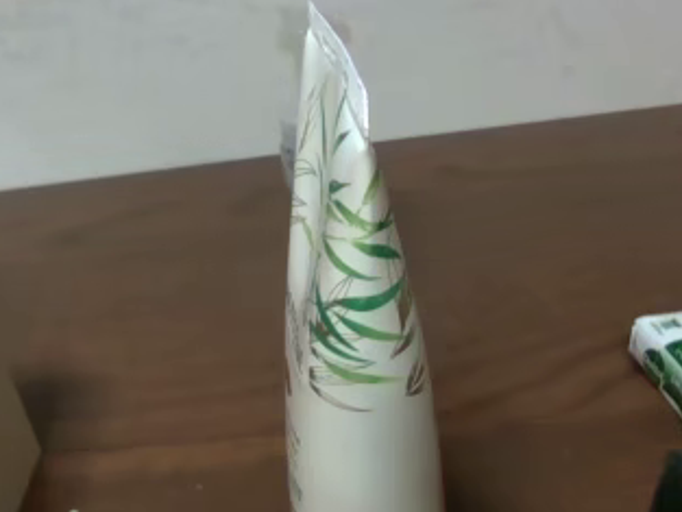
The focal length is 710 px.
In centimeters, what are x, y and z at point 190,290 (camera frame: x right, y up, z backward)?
(-9.5, -2.2, -44.2)

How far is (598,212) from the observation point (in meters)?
0.490

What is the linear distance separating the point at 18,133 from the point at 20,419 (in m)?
0.327

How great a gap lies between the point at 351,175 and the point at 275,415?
0.714 feet

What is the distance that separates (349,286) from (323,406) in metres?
0.035

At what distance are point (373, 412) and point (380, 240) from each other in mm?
45

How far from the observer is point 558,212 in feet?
1.619

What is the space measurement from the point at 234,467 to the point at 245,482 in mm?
11

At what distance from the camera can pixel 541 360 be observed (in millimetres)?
366

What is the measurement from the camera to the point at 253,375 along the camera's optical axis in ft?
1.212

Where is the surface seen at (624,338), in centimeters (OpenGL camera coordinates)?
(14.6, -4.3, -37.6)

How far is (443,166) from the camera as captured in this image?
1.862 feet

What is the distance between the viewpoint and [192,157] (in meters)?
0.591

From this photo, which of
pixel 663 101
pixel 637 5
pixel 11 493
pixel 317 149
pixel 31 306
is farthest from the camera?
pixel 663 101

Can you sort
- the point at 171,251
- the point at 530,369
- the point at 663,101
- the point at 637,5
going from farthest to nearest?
the point at 663,101 → the point at 637,5 → the point at 171,251 → the point at 530,369

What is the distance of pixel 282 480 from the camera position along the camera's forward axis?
0.311 metres

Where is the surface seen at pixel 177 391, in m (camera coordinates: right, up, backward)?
(-0.085, -0.070, -0.363)

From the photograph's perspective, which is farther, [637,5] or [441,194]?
[637,5]

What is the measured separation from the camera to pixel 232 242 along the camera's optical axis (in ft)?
1.594

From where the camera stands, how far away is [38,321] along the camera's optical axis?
422 mm

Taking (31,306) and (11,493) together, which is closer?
(11,493)

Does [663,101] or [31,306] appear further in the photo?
[663,101]
